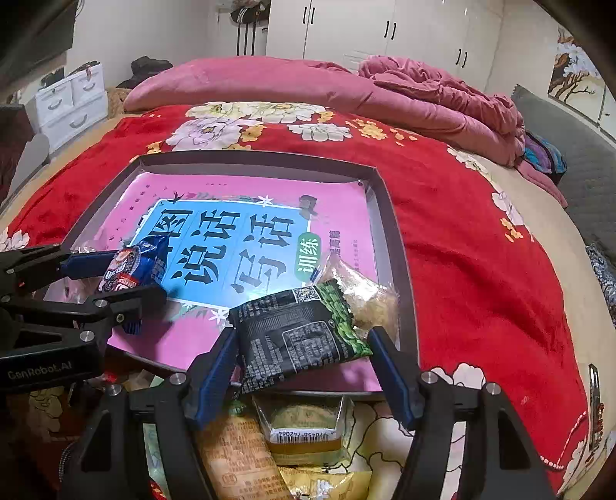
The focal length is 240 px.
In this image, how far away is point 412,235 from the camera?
0.695 ft

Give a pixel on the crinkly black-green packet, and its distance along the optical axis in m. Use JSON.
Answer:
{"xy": [300, 331], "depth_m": 0.103}

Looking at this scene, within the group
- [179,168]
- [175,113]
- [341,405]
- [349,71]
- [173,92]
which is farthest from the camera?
[349,71]

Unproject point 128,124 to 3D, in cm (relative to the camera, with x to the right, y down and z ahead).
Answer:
(-40.5, -33.2, 34.6)

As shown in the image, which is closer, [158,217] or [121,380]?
[121,380]

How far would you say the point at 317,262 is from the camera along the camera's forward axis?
0.188 m

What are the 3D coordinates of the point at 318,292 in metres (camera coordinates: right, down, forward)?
(0.007, 0.012, 0.120)

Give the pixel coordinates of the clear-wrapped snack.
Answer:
(362, 292)

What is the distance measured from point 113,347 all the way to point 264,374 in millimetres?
95

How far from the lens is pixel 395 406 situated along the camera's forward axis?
7.1 cm

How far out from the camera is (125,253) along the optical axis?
12.6 cm

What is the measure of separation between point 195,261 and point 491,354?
0.856ft

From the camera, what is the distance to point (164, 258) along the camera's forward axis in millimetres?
136

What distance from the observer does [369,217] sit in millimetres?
221

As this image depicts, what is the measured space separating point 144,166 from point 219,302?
0.236 m

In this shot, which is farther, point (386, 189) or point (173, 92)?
point (173, 92)

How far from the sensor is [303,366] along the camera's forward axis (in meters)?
0.093

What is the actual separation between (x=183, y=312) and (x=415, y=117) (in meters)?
0.670

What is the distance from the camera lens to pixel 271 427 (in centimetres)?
9.1
